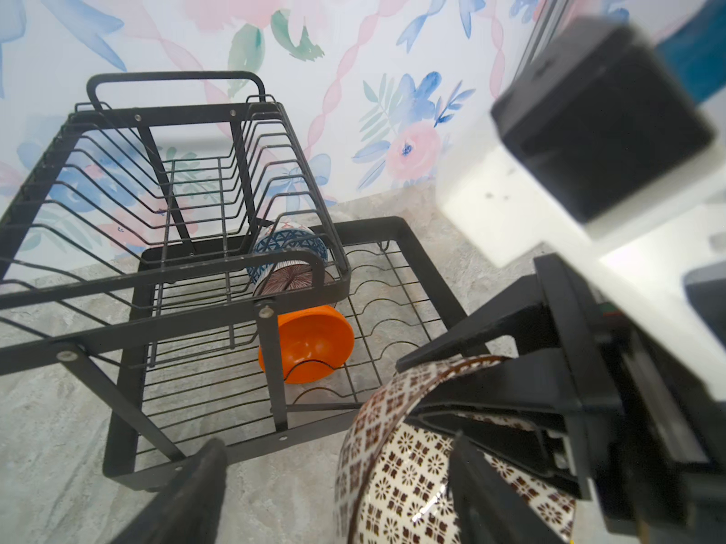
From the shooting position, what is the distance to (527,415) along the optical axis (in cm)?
11.5

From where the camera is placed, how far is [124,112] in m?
0.29

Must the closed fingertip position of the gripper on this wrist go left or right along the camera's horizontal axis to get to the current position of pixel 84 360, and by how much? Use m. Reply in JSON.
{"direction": "left", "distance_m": 0.135}

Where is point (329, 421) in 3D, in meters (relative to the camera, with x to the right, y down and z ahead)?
(-0.036, 0.145, 0.311)

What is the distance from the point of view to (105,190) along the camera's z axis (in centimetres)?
42.3

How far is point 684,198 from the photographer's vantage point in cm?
6.7

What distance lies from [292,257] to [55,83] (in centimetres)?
42.2

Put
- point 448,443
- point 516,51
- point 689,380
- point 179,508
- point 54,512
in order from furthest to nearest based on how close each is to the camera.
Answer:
point 516,51 > point 54,512 > point 448,443 > point 689,380 > point 179,508

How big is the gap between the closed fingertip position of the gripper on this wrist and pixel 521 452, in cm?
8.9

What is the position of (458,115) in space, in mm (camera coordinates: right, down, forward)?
(201, -315, 683)

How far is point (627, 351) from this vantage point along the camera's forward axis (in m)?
0.11

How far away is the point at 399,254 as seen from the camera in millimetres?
556

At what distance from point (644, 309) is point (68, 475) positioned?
18.51 inches

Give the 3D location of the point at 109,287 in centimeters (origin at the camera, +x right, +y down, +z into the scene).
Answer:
(-11.3, 0.6, 12.6)

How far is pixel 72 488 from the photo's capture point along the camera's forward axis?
0.28 m

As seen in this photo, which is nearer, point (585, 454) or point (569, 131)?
point (569, 131)

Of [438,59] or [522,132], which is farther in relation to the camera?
[438,59]

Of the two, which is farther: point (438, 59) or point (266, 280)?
point (438, 59)

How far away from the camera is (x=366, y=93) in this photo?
1.785 feet

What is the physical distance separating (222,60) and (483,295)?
0.52 metres

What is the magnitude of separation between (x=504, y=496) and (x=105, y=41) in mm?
519

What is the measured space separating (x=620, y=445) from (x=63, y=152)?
0.41 metres

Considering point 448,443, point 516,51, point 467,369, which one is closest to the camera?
point 467,369

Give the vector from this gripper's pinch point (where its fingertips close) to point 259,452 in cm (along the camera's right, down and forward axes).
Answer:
(-10.3, 12.7, 22.0)

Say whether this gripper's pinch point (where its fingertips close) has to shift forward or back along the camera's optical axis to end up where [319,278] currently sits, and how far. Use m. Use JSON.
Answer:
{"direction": "forward", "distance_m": 0.078}

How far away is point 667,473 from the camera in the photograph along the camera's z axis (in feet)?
0.30

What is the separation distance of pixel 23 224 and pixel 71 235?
1.076ft
